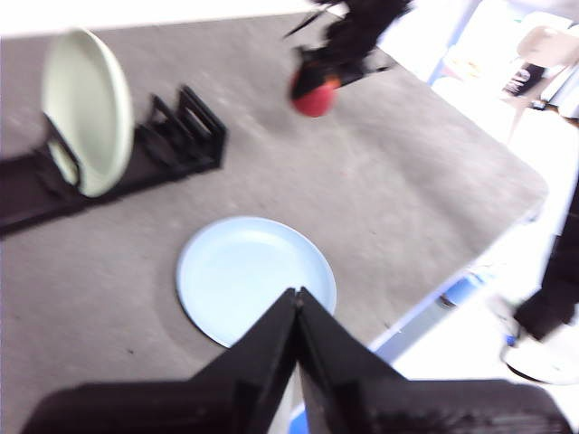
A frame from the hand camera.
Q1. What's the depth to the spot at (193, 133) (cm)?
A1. 63.9 cm

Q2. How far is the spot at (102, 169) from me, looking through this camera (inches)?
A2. 20.5 in

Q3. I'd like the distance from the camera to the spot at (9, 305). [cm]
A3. 44.3 cm

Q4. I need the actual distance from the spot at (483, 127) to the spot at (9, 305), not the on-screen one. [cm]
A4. 98.0 cm

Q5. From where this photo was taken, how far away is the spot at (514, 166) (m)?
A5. 0.909 m

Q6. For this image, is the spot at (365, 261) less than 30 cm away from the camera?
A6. no

